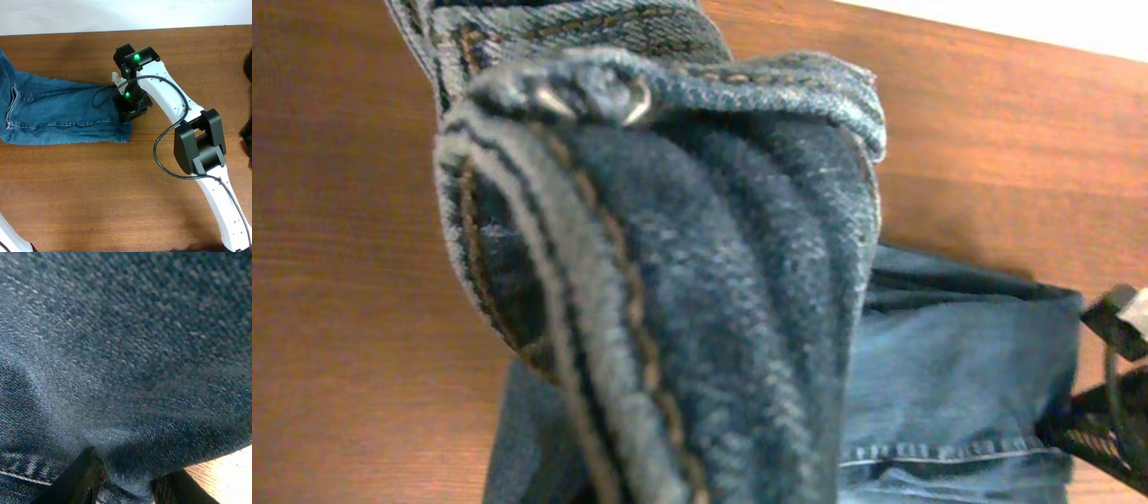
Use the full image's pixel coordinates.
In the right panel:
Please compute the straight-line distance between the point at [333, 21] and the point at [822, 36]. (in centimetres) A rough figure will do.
35 cm
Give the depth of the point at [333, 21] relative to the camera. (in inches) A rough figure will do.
11 in
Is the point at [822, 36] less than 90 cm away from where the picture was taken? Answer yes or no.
yes
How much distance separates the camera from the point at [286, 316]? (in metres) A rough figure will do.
0.26 m
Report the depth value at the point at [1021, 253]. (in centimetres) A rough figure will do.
40 cm
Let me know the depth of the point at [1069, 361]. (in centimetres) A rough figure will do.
38 cm
